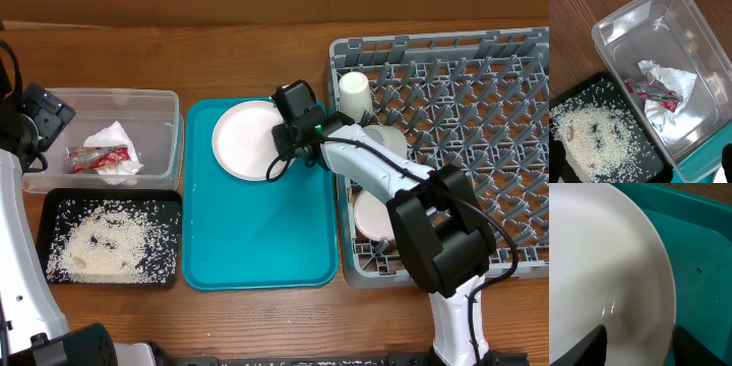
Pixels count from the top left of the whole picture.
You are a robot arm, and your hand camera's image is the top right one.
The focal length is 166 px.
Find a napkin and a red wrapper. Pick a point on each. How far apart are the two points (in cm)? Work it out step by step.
Napkin: at (672, 81), depth ≈ 35.8 cm
Red wrapper: at (654, 93), depth ≈ 28.6 cm
Difference in the image plane ≈ 4.9 cm
Depth difference = 35.8 - 28.6 = 7.2 cm
Total distance = √(difference in the image plane² + depth difference²) = √(4.9² + 7.2²) = 8.7 cm
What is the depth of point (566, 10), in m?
0.366
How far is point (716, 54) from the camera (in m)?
0.313
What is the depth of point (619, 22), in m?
0.296
